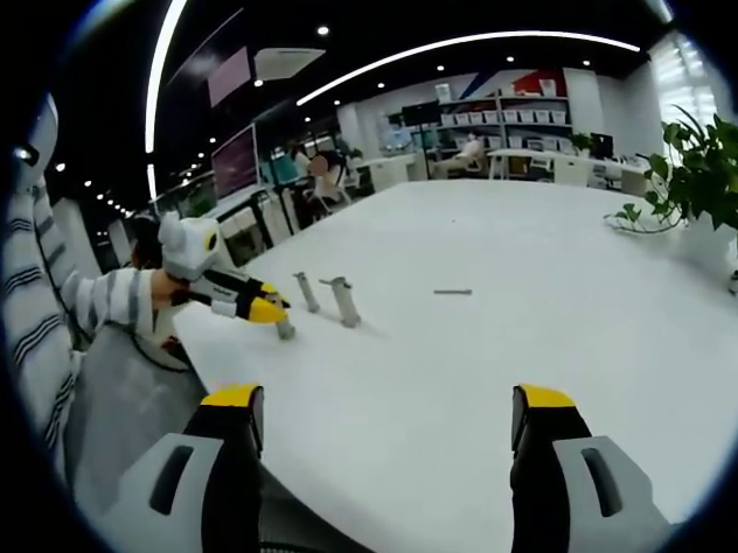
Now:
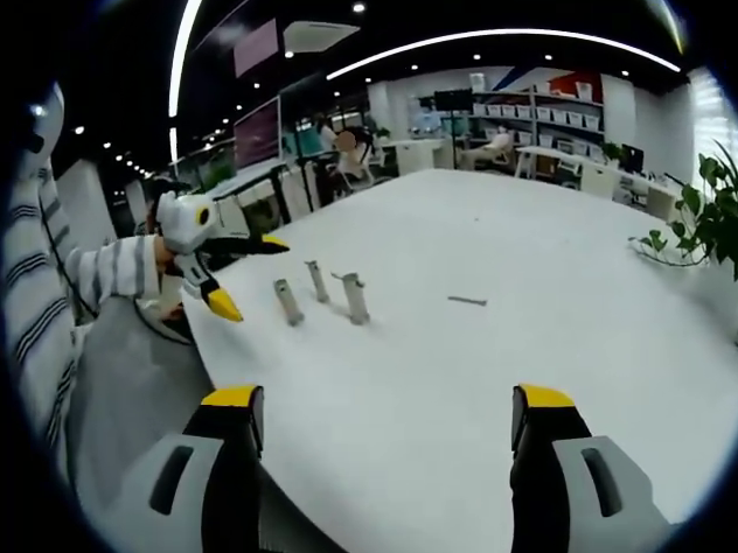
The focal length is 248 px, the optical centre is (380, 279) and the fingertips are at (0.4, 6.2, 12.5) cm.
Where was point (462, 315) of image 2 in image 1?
[449, 310]
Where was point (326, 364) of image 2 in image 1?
[322, 367]
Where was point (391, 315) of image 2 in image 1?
[382, 316]
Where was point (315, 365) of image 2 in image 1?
[312, 369]
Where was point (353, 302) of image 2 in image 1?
[343, 307]
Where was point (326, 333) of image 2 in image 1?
[319, 339]
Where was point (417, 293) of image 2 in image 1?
[403, 293]
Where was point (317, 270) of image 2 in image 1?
[305, 280]
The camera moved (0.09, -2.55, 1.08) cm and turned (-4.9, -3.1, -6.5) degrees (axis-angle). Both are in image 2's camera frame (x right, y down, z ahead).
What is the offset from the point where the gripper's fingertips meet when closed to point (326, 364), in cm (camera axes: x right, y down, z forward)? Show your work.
Match in image 1: (322, 367)
Lens distortion: small
Without the rotation = (322, 367) rotated by (4.9, 3.1, 6.5) degrees = (329, 337)
Shift in y = 337 − 364 = -27 px
Pixels from centre = 337 − 279 = 58 px
Depth = (focal length × move down − pixels from centre × move ahead) / shift = (248 × (-2.55) − 58 × 1.08) / (-27) = (-632.4 − 62.64) / (-27) = -695.04 / (-27) = 25.7 cm
Right of the camera ≈ -6.0 cm
Down from the camera ≈ 9.3 cm
From the fingertips = (right, down, depth) − fingertips = (-6.0, 9.3, 25.7) − (0.4, 6.2, 12.5) = (-6.4, 3.1, 13.2) cm
Between the fingers? no
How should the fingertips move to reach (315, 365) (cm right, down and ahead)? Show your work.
Match in image 1: (312, 369)
Lens distortion: small
Without the rotation = (312, 369) rotated by (4.9, 3.1, 6.5) degrees = (320, 338)
Shift in y = 338 − 365 = -27 px
Pixels from centre = 338 − 279 = 59 px
Depth = (focal length × move down − pixels from centre × move ahead) / shift = (248 × (-2.55) − 59 × 1.08) / (-27) = (-632.4 − 63.72) / (-27) = -696.12 / (-27) = 25.8 cm
Right of the camera ≈ -7.2 cm
Down from the camera ≈ 9.6 cm
From the fingertips = (right, down, depth) − fingertips = (-7.2, 9.6, 25.8) − (0.4, 6.2, 12.5) = (-7.6, 3.4, 13.3) cm
Between the fingers? no
